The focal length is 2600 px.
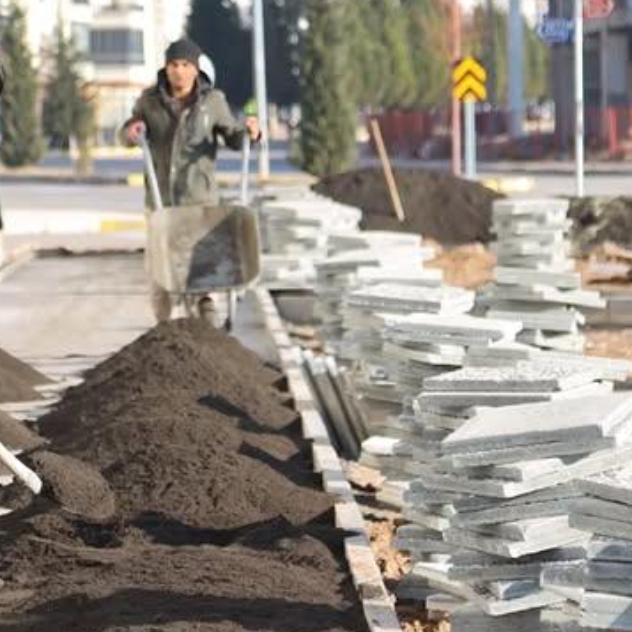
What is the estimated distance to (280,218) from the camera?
23.6m

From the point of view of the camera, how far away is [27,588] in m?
9.19

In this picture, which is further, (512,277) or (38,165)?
(38,165)

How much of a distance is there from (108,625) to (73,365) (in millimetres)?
9394

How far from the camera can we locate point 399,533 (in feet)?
31.0

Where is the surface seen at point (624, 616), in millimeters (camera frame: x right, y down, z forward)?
(763, 745, 6456)

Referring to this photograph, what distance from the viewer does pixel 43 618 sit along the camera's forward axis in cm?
855

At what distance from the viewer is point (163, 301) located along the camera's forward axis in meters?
16.4

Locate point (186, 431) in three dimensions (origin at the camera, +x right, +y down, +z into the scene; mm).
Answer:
(-582, 518, 11702)

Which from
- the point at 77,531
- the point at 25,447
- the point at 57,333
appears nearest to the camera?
the point at 77,531

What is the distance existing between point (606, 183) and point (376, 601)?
39386 mm

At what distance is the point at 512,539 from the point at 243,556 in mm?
1699

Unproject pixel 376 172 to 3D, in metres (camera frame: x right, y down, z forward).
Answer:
(0.80, -1.91, 34.67)

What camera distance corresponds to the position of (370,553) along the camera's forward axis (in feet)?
30.4

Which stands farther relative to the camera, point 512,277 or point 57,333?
point 57,333

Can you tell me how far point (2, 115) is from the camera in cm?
6793

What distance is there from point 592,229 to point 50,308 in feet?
29.7

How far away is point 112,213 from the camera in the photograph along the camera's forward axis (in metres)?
41.6

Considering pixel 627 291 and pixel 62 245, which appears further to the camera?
pixel 62 245

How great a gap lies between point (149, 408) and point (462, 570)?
4718 mm

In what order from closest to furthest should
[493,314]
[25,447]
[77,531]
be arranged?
[77,531]
[25,447]
[493,314]

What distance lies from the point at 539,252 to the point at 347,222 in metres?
3.89

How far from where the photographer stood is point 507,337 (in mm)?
11407
